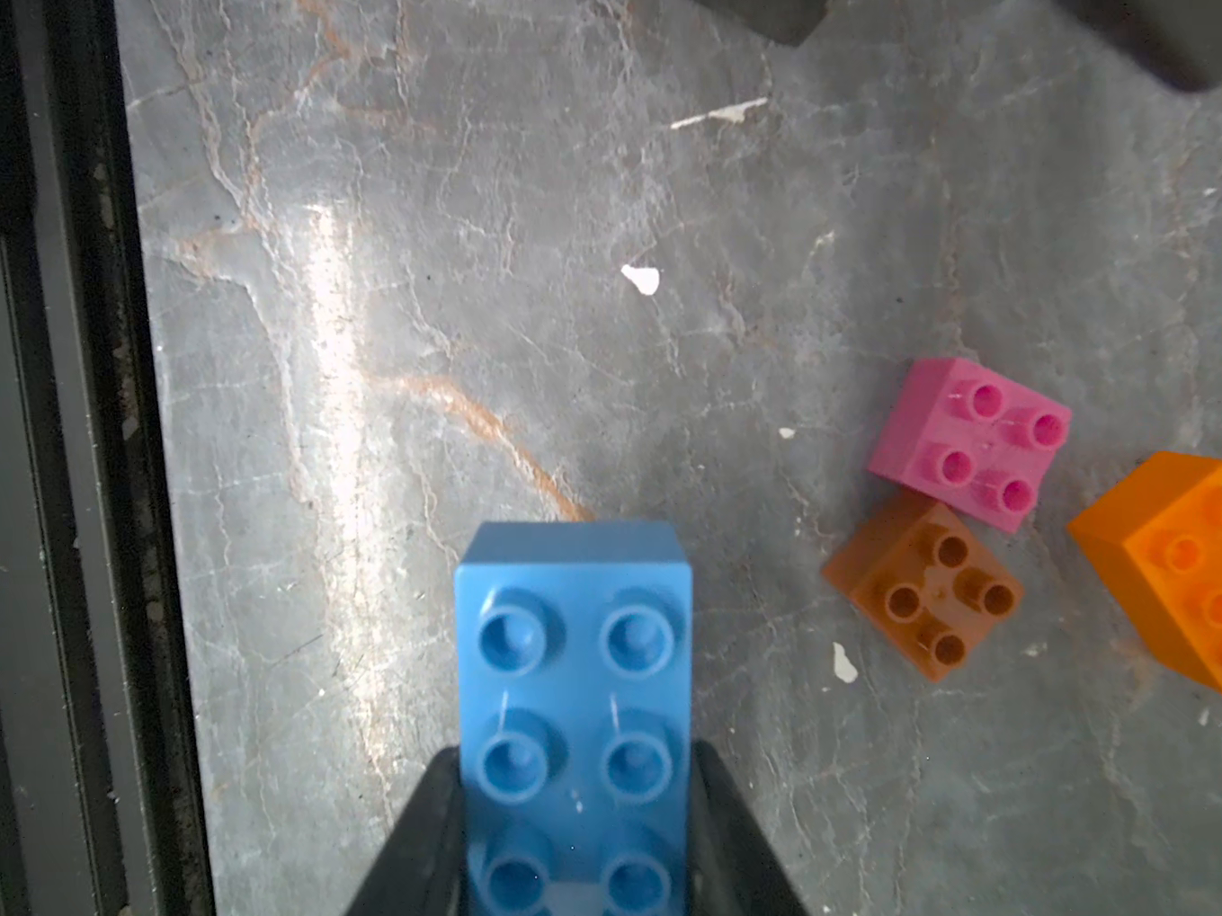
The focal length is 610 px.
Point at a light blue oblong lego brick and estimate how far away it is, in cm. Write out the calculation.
Position in the image: (572, 643)
Edge pixels: (459, 747), (690, 747)
Size in pixels = 690 - 459 = 231 px
True size ~ 3.0 cm
Depth = focal length * true size / size in pixels = 610 * 3.0 / 231 = 7.9 cm
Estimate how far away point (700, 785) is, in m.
0.082
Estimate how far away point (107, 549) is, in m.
0.170
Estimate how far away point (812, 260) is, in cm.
16.3
